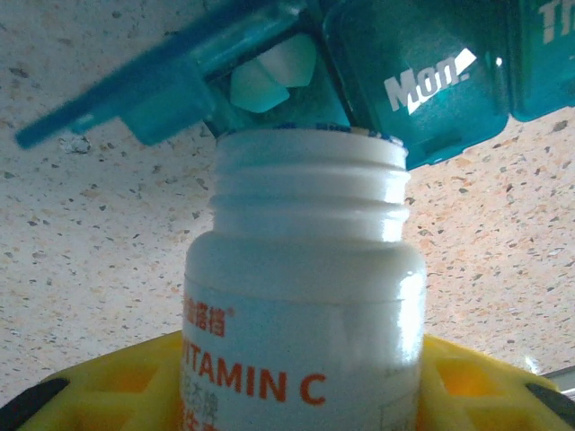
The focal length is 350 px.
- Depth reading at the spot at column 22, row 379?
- 19.6 centimetres
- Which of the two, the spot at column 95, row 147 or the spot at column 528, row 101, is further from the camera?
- The spot at column 95, row 147
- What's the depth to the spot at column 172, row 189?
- 10.9 centimetres
